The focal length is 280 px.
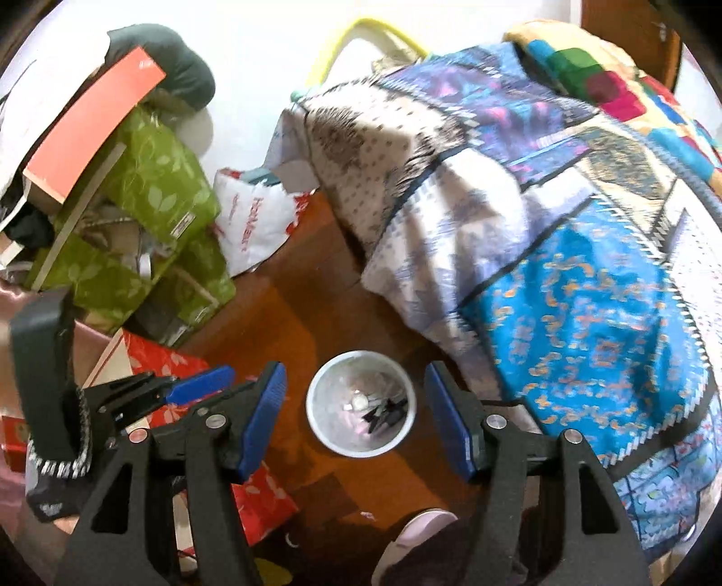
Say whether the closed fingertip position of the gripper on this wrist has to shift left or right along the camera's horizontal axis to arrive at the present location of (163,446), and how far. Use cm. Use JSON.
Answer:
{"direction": "left", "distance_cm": 6.0}

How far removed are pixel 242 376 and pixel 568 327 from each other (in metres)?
0.721

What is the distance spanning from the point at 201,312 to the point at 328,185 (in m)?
0.582

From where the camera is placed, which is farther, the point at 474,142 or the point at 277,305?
the point at 277,305

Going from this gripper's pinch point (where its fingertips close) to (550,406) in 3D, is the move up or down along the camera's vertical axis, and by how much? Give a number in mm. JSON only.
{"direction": "down", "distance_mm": 63}

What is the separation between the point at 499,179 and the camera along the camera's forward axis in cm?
19.5

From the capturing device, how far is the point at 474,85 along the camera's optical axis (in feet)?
0.829

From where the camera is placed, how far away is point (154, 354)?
19.98 inches

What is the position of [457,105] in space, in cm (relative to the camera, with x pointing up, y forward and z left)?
(19.8, 22.0, -10.8)

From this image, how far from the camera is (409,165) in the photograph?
0.216 m

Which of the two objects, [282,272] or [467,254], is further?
[282,272]

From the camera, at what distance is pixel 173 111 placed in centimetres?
52.4

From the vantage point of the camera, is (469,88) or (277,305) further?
(277,305)

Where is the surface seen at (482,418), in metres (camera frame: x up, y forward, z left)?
(-0.039, 0.077, -0.042)

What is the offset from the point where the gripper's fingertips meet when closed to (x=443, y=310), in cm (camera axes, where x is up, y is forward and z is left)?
(2.4, 13.5, -8.8)

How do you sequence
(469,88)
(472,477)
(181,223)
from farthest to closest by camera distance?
(181,223) > (469,88) > (472,477)

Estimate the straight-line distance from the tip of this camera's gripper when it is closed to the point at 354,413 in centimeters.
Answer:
48.6

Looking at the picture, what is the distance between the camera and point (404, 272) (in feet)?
0.900

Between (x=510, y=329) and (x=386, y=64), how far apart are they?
44.51 inches

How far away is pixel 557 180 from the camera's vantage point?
7.96 inches

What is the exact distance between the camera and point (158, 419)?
0.380 m

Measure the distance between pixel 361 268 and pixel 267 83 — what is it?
0.690 metres

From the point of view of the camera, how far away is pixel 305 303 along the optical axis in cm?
73.3

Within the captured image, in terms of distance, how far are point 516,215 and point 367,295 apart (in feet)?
1.695

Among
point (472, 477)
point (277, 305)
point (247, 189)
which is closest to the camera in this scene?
point (472, 477)

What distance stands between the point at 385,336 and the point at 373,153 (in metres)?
0.467

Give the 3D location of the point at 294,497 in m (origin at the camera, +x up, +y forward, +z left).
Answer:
(-0.482, 0.537, 0.139)
